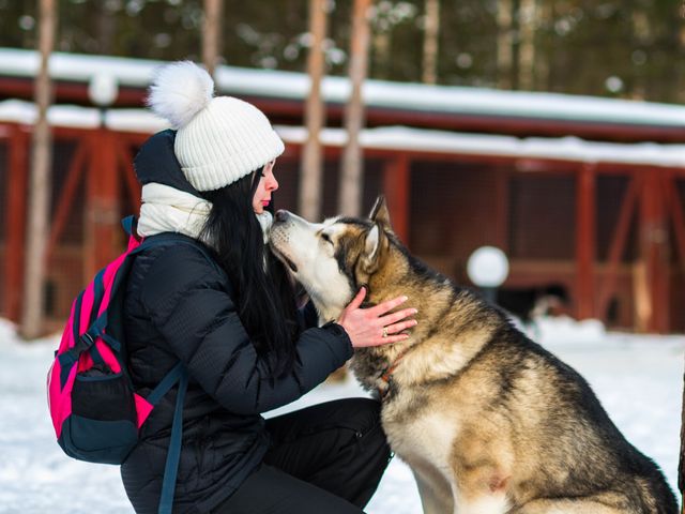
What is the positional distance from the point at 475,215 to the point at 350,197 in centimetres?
508

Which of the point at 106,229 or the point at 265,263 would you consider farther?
the point at 106,229

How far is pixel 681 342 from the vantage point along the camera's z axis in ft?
44.8

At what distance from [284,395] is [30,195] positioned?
380 inches

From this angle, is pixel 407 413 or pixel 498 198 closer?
pixel 407 413

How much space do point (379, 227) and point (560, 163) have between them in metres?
11.2

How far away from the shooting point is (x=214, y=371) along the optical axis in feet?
8.46

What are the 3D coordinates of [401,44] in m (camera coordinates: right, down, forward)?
(1.78, -6.35, 27.42)

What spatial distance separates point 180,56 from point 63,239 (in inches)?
504

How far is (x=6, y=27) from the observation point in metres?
24.5

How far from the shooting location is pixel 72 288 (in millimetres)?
12969

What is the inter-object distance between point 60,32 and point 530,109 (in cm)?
1428

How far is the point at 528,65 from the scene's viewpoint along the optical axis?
94.7ft

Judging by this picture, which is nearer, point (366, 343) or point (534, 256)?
point (366, 343)

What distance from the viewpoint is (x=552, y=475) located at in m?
3.11

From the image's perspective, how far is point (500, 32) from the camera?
28.3 meters

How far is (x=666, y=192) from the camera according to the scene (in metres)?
14.5

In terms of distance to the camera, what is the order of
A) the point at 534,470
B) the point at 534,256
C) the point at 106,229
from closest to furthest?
1. the point at 534,470
2. the point at 106,229
3. the point at 534,256

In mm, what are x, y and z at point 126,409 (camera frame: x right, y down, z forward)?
(-611, 432, 2600)

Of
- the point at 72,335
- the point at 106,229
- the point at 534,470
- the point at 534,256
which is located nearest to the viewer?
the point at 72,335

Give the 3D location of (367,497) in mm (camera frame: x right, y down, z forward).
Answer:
(93, 886, 3381)

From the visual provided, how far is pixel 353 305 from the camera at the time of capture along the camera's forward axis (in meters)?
3.05

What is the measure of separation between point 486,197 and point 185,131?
38.6 feet
